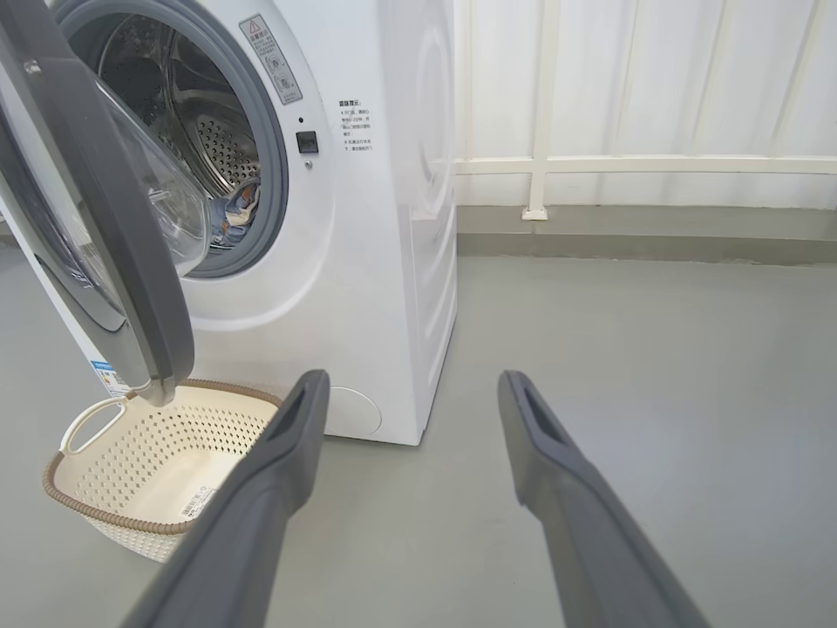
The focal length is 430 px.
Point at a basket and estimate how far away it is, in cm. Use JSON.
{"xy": [139, 481], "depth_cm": 61.7}
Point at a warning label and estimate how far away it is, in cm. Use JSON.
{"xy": [355, 120], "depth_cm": 39.4}
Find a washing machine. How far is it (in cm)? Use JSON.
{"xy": [266, 129], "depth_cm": 43.1}
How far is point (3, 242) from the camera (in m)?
1.674
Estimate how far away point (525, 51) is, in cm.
101.3
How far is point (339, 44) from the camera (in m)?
0.365
